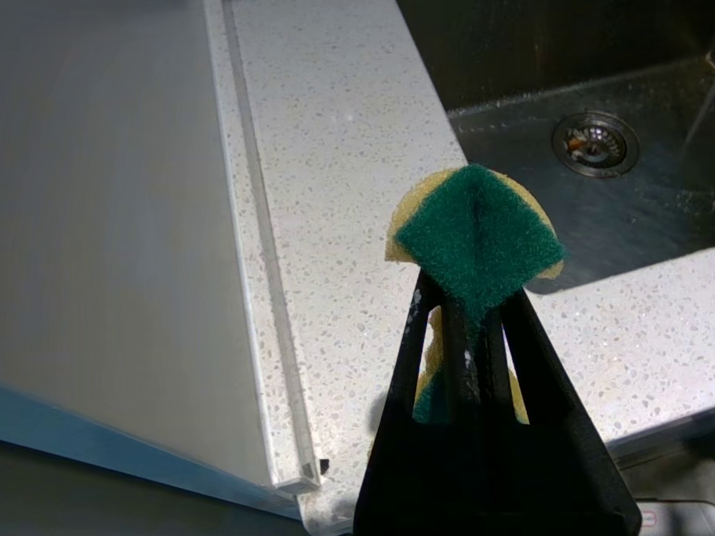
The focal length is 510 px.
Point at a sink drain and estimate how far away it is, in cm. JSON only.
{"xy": [597, 150], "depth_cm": 69.6}
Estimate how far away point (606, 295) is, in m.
0.343
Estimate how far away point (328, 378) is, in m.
0.316
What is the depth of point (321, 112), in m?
0.426
